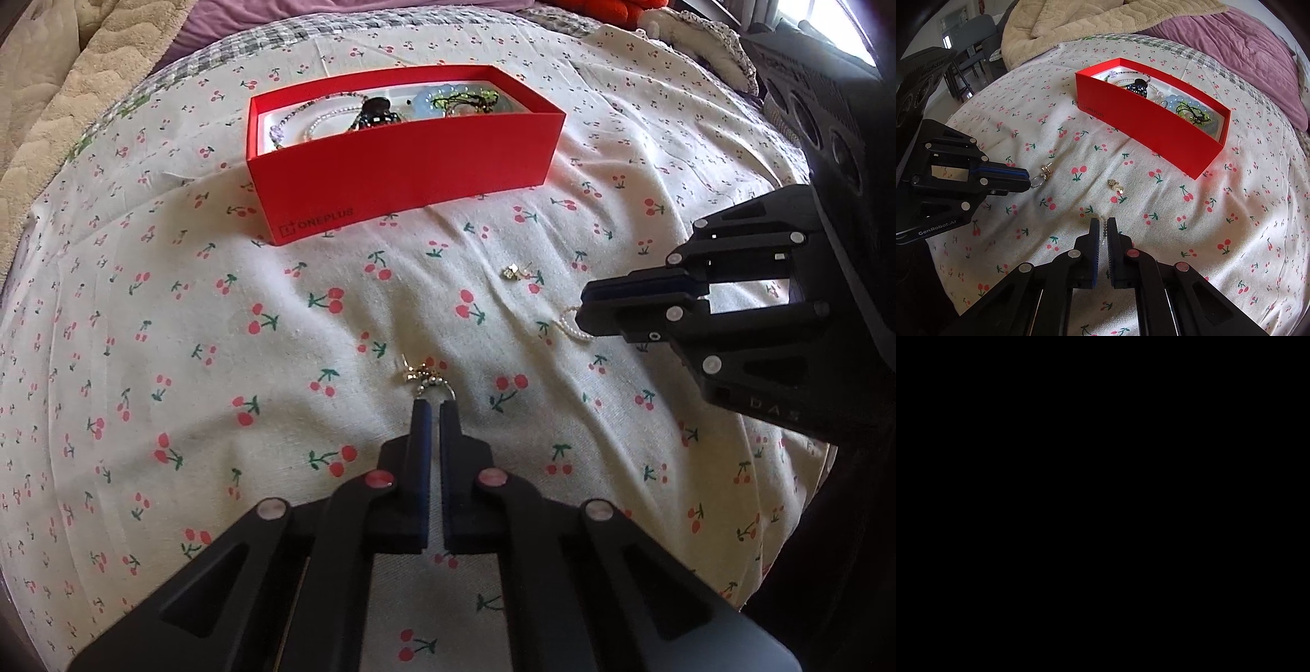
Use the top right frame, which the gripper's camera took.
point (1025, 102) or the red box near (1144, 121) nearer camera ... The red box near (1144, 121).
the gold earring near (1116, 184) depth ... 148 mm.
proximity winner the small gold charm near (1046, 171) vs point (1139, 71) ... The small gold charm near (1046, 171).
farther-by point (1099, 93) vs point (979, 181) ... 62 mm.
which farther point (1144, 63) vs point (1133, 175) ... Point (1144, 63).
